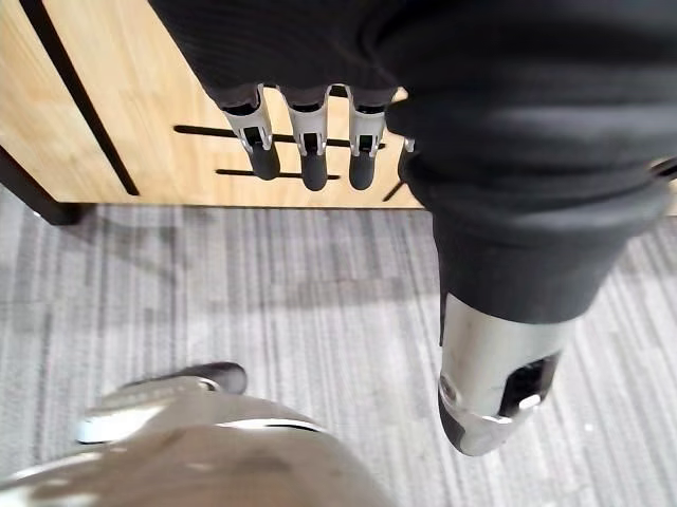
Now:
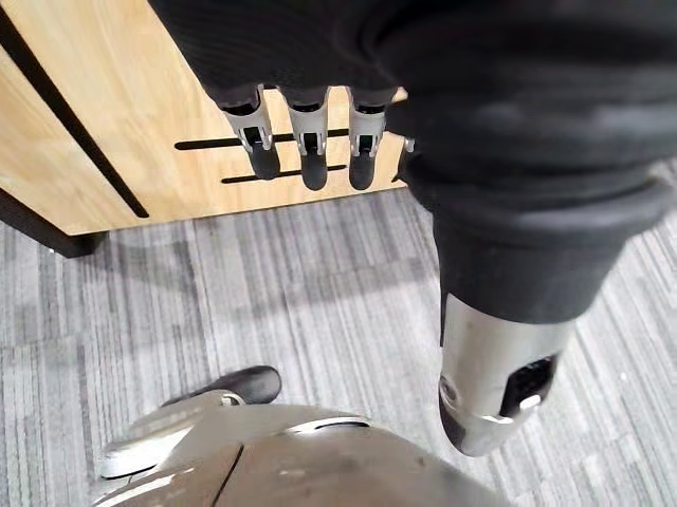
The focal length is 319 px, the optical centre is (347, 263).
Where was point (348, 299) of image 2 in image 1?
[326, 309]
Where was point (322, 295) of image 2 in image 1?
[300, 301]
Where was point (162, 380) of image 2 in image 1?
[126, 362]
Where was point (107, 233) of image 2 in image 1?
[95, 206]
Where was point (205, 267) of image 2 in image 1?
[188, 256]
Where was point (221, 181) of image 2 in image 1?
[216, 171]
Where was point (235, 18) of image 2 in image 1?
on the gripper
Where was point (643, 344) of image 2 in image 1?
[612, 397]
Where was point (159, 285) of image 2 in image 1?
[139, 267]
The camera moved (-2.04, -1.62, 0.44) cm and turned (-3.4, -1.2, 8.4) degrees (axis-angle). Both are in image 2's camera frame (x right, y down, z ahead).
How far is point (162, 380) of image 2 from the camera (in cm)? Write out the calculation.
In image 1: (126, 362)
Lens distortion: small
Corrected for the turn = (126, 362) rotated by (3.4, 1.2, -8.4) degrees = (155, 370)
Parallax in y = 370 − 380 = -10 px
Pixels from centre = 370 − 263 = 107 px
Depth = (focal length × move down − pixels from centre × move ahead) ÷ parallax = (319 × (-1.62) − 107 × 0.44) ÷ (-10) = (-516.78 − 47.08) ÷ (-10) = -563.86 ÷ (-10) = 56.4 cm
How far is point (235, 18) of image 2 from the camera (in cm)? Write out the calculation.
In image 1: it moves with the camera, so can't triangulate
Depth ≈ 6.7 cm
